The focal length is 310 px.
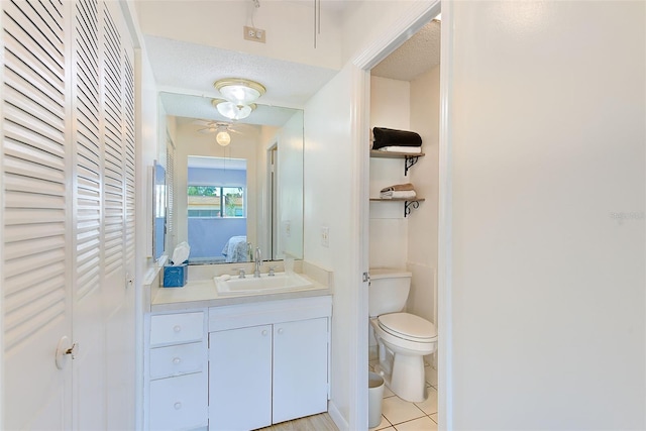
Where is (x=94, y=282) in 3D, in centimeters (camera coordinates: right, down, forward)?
(-65, 19, 90)

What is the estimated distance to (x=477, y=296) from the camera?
0.98m

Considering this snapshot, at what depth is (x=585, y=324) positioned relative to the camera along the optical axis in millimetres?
710

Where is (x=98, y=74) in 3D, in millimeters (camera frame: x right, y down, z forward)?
(-672, -423, 938)

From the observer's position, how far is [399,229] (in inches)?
109

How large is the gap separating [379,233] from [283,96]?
4.45 ft

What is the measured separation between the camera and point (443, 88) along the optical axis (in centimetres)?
109

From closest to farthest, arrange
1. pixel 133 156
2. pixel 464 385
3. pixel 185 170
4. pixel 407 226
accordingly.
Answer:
pixel 464 385 < pixel 133 156 < pixel 185 170 < pixel 407 226

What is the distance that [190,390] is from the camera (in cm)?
171

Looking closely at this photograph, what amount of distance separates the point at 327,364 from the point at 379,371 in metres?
0.72

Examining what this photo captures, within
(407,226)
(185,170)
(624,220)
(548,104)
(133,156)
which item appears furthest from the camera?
(407,226)

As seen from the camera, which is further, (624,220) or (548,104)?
(548,104)

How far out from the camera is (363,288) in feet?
5.78

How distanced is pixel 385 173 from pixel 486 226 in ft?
5.98

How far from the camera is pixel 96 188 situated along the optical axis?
92cm

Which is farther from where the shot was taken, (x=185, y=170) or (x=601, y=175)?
(x=185, y=170)

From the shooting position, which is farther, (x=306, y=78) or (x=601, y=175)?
(x=306, y=78)

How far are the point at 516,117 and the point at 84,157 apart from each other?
1.16 m

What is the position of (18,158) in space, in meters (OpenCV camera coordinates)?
(-0.51, -0.09, 0.52)

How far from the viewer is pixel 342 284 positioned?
6.23 feet

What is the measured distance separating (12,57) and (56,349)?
21.4 inches

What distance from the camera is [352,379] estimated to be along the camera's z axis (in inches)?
69.7

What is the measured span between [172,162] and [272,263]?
1050mm
